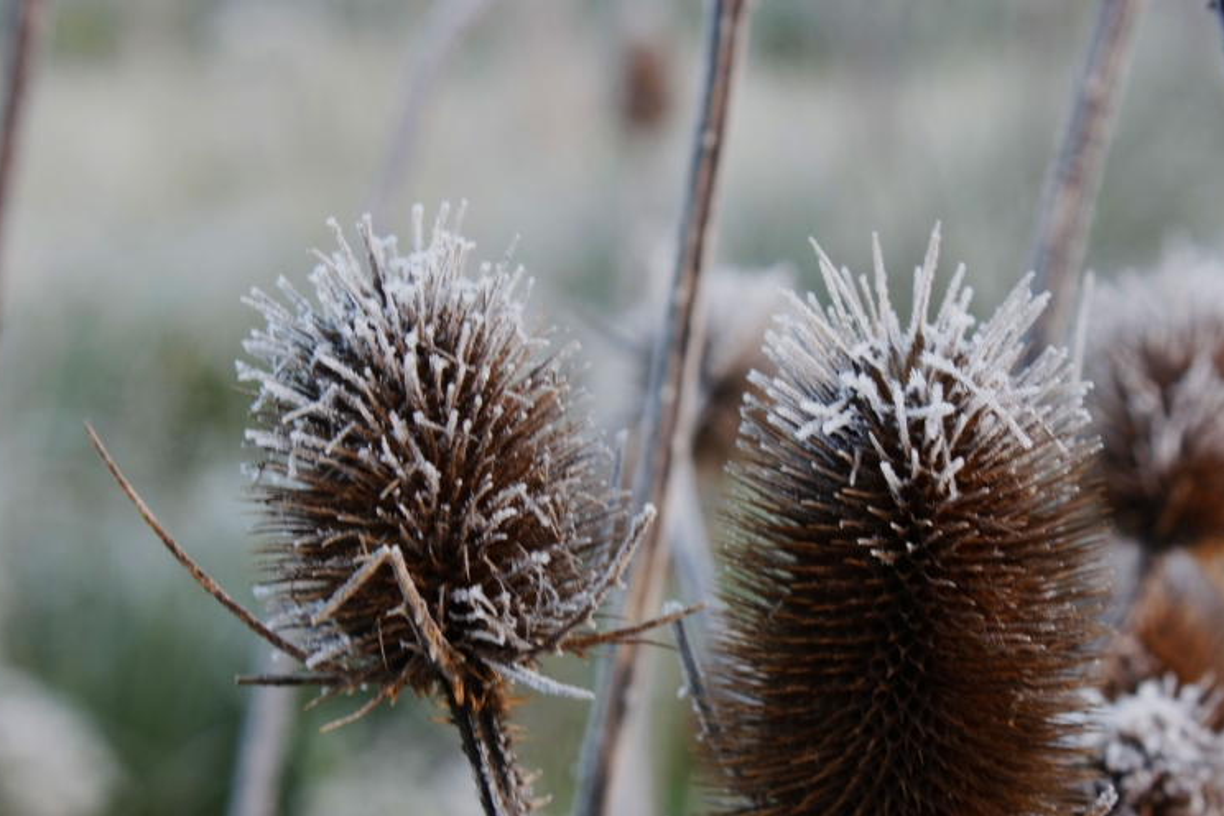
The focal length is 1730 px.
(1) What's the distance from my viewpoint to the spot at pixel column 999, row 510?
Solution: The scene depth at the spot at pixel column 999, row 510 is 17.4 cm.
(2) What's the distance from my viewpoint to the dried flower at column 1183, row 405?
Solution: The scene depth at the dried flower at column 1183, row 405 is 26.1 cm.
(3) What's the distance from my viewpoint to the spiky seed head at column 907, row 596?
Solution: The scene depth at the spiky seed head at column 907, row 596 is 17.5 cm.
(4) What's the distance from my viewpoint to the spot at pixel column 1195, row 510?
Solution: The scene depth at the spot at pixel column 1195, row 510 is 26.5 cm.
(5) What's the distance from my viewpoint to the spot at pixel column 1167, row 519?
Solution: The scene depth at the spot at pixel column 1167, row 519 is 26.2 cm.
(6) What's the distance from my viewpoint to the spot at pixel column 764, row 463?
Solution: The scene depth at the spot at pixel column 764, row 463 is 17.6 cm.
